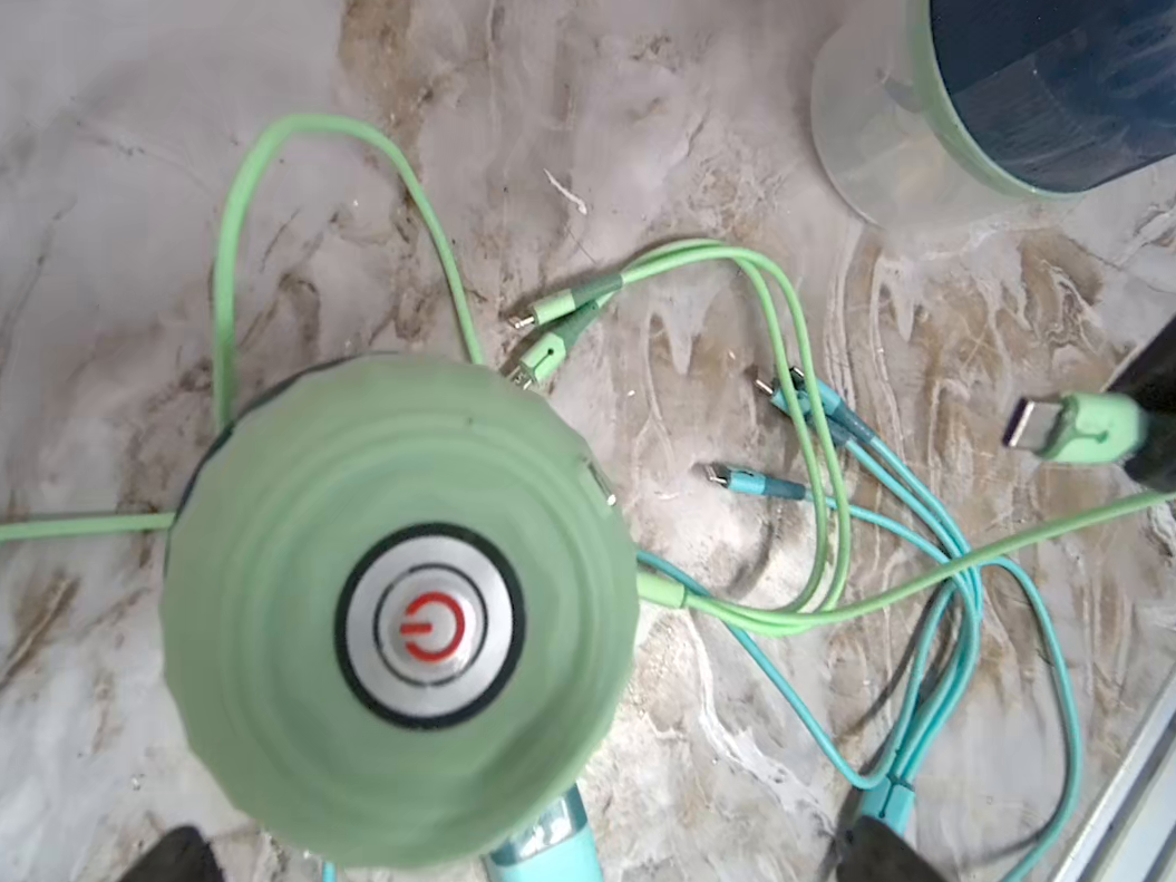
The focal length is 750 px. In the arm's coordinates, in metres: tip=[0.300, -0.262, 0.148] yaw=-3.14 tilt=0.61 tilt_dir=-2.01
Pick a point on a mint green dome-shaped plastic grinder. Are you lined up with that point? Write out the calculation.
Mint green dome-shaped plastic grinder: at (402, 554)
Spot straight below the gripper: (492, 801)
Offset right in the image ≈ -0.014 m
Offset up in the image ≈ 0.035 m
Image right, in the arm's axes = (cos(yaw), sin(yaw)) = (cos(-3.14), sin(-3.14)) = (-1.000, -0.002)
Image up, in the arm's axes = (-sin(yaw), cos(yaw)) = (0.002, -1.000)
Move = offset right · image right + offset up · image up = -0.014 · (-1.000, -0.002) + 0.035 · (0.002, -1.000) = (0.014, -0.035) m
Target = tip + move = (0.300, -0.262) + (0.014, -0.035) = (0.314, -0.297) m
Distance to move = √(0.014² + (-0.035)²) = 0.038 m
Lined up (within 0.02 m)? 0.038 ≥ 0.02, so no
